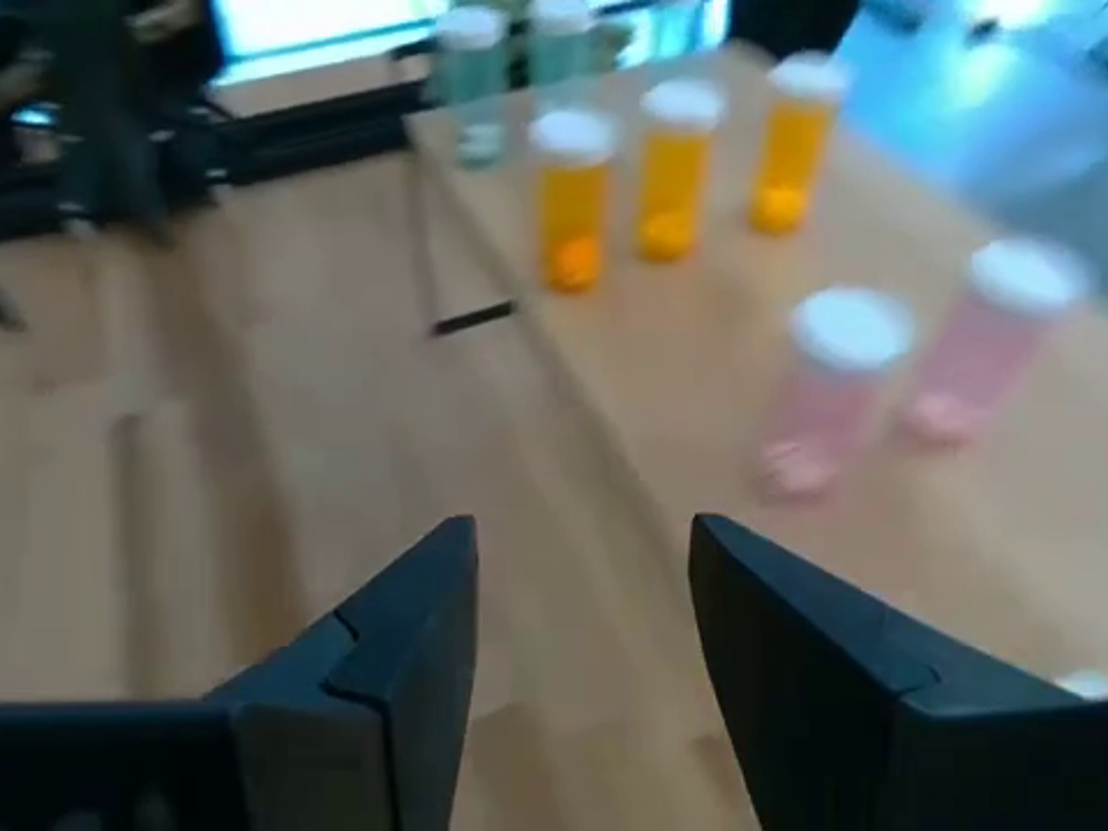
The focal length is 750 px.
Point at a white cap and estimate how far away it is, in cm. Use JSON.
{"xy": [850, 324], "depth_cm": 18.3}
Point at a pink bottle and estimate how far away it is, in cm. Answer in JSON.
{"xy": [1030, 278], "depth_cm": 19.3}
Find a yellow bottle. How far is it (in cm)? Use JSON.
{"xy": [811, 77], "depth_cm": 26.7}
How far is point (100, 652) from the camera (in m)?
0.347
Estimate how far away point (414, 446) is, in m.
0.424
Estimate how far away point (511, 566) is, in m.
0.374
